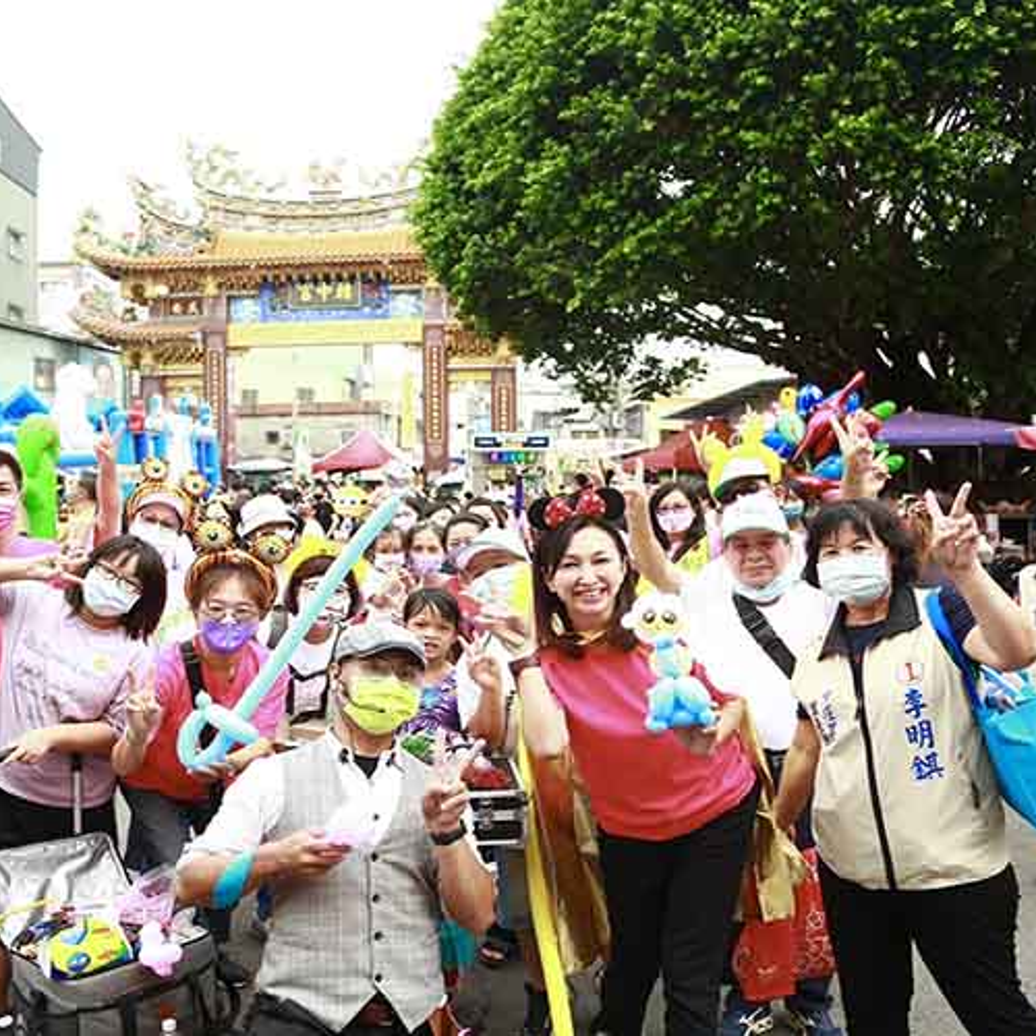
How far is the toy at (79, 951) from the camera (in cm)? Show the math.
Edge pixels: (39, 962), (125, 931)
Physical size ≈ 23.6 cm
Size in the image = √((125 - 39)² + (962 - 931)²) = 91 px
Focal length ≈ 1130 px
Distance from the camera = focal length × physical size / size in the image = 1130 × 23.6 / 91 = 293.1 cm
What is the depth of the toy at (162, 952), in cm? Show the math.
Edge pixels: (159, 923), (159, 976)
Physical size ≈ 13.6 cm
Size in the image = 976 - 923 = 53 px
Distance from the camera = focal length × physical size / size in the image = 1130 × 13.6 / 53 = 290.0 cm
